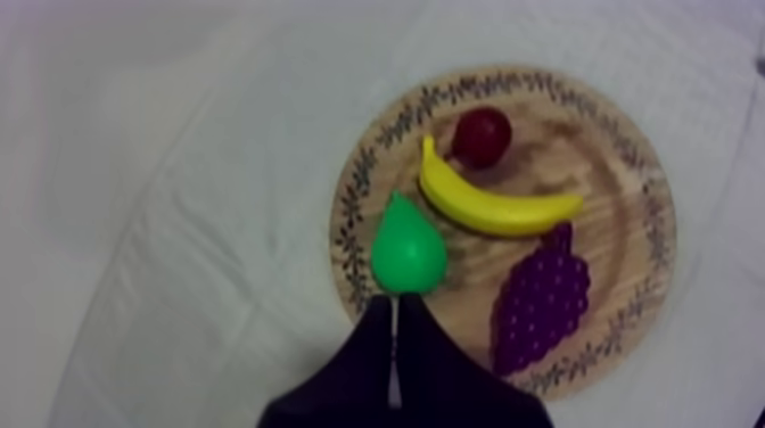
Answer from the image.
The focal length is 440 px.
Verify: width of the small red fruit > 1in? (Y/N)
Y.
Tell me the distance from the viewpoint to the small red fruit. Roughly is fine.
~15in.
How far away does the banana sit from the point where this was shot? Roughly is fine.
~14in.
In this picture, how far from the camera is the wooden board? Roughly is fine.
~15in.
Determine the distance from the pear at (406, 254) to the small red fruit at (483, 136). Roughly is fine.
~5in.
